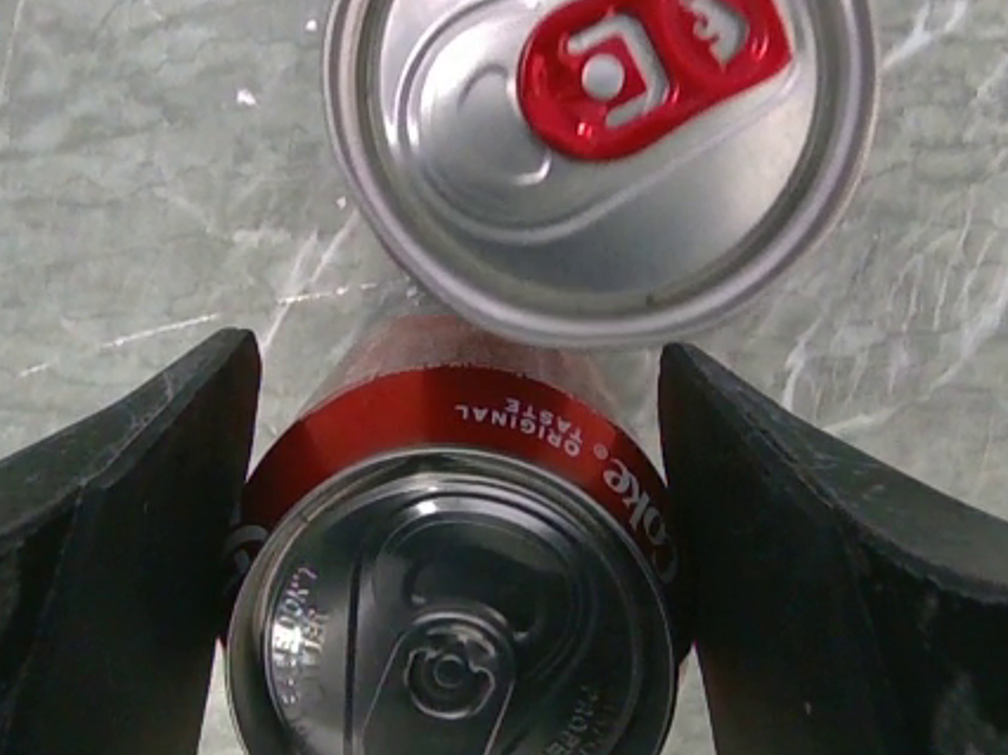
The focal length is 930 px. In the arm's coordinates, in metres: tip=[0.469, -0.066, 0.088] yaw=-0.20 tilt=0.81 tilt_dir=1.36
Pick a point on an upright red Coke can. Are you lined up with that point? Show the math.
Upright red Coke can: at (453, 616)
Spot straight below the gripper: (480, 362)
Gap right in the image ≈ -0.003 m
Gap up in the image ≈ -0.021 m
Image right, in the arm's axes = (cos(yaw), sin(yaw)) = (cos(-0.20), sin(-0.20)) = (0.980, -0.199)
Image up, in the arm's axes = (-sin(yaw), cos(yaw)) = (0.199, 0.980)
Move = gap right * image right + gap up * image up = -0.003 * (0.980, -0.199) + (-0.021) * (0.199, 0.980) = (-0.007, -0.020) m
Goal = tip + move = (0.469, -0.066) + (-0.007, -0.020) = (0.462, -0.086) m
Length of the move = sqrt((-0.007)^2 + (-0.020)^2) = 0.021 m
Lined up (within 0.02 m)? 0.021 >= 0.02, so no
